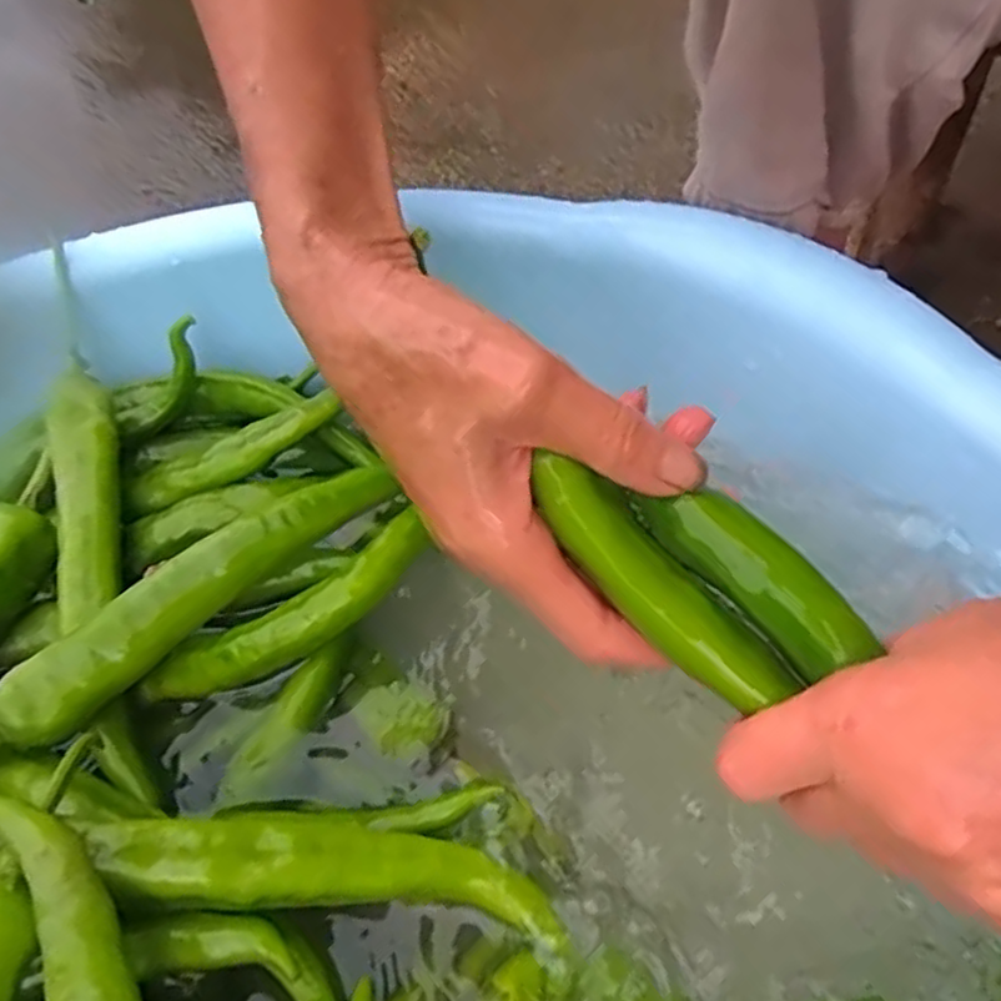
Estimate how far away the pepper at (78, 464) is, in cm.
32.6
